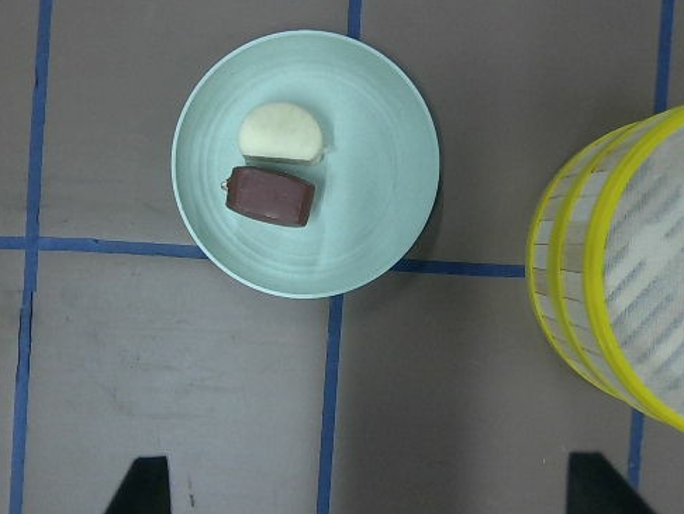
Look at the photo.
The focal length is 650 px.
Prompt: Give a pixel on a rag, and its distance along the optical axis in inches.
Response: rag not visible

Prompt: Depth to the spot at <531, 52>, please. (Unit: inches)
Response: roughly 20.2 inches

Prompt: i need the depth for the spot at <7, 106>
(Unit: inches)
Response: roughly 19.8 inches

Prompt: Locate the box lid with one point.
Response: box lid not found

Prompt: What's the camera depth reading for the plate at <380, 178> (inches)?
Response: roughly 20.1 inches

